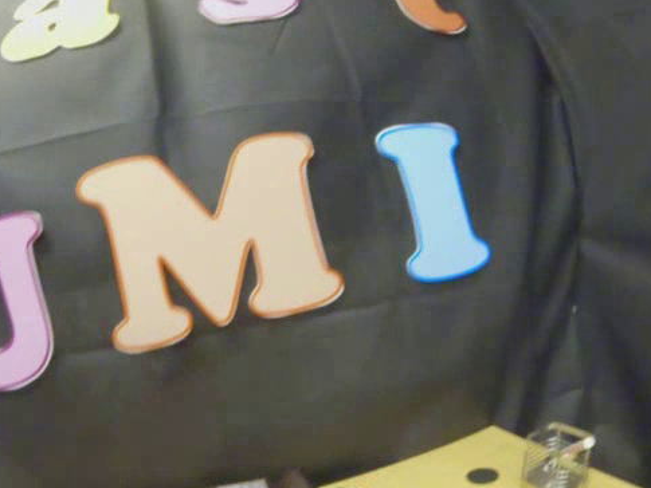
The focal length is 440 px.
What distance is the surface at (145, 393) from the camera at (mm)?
Looks like 583mm.

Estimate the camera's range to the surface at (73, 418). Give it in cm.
It's about 54.6cm away.

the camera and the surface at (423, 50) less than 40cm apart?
no

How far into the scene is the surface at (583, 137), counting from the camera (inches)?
I'd estimate 33.9in.

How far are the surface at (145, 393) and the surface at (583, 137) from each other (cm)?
My estimate is 107.0cm.

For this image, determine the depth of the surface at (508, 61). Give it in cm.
87.6cm, roughly.

